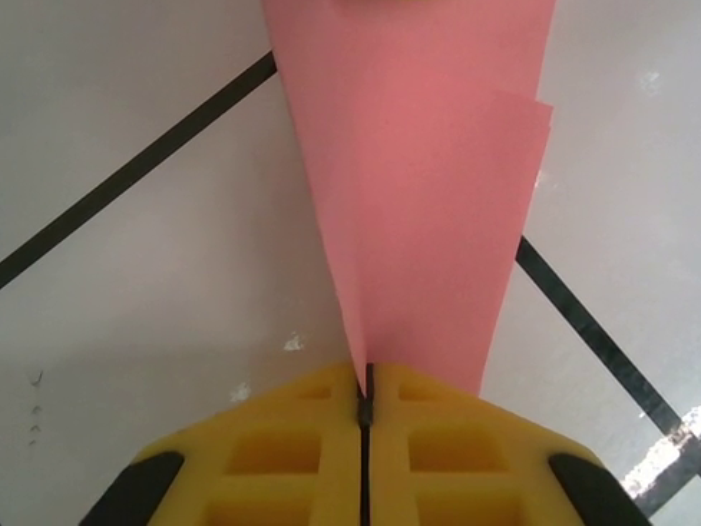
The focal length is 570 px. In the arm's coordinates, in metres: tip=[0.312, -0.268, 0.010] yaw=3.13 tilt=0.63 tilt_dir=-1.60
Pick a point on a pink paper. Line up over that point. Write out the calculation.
Pink paper: at (423, 128)
Spot straight below the gripper: (366, 388)
Offset right in the image ≈ 0.010 m
Offset up in the image ≈ 0.045 m
Image right, in the arm's axes = (cos(yaw), sin(yaw)) = (cos(3.13), sin(3.13)) = (-1.000, 0.012)
Image up, in the arm's axes = (-sin(yaw), cos(yaw)) = (-0.012, -1.000)
Move = offset right × image right + offset up × image up = 0.010 × (-1.000, 0.012) + 0.045 × (-0.012, -1.000) = (-0.011, -0.045) m
Target = tip + move = (0.312, -0.268) + (-0.011, -0.045) = (0.301, -0.313) m
Distance to move = √((-0.011)² + (-0.045)²) = 0.046 m
Lined up to begin with (within 0.02 m)? 0.046 ≥ 0.02, so no
